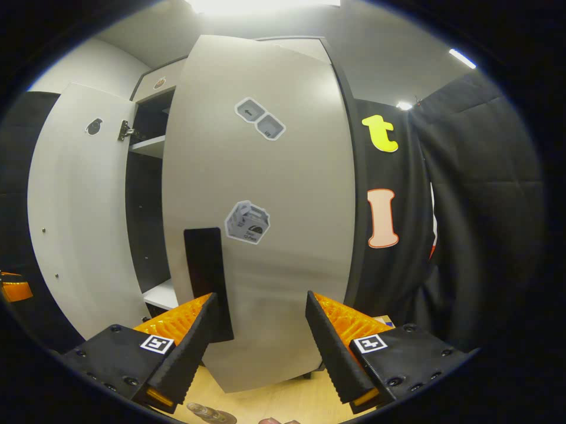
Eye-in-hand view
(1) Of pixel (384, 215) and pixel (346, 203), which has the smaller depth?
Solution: Pixel (346, 203)
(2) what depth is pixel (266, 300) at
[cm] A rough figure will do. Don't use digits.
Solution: Twenty-eight centimetres
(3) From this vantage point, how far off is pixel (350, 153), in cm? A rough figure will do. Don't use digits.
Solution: Twenty-six centimetres
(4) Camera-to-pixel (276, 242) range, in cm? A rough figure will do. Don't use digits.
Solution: Twenty-seven centimetres
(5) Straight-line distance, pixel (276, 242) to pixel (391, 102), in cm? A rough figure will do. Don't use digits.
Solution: One hundred twenty-seven centimetres
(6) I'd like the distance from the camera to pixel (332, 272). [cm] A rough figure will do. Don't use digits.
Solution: Twenty-seven centimetres
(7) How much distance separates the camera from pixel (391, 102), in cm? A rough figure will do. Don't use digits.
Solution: Eighty-seven centimetres
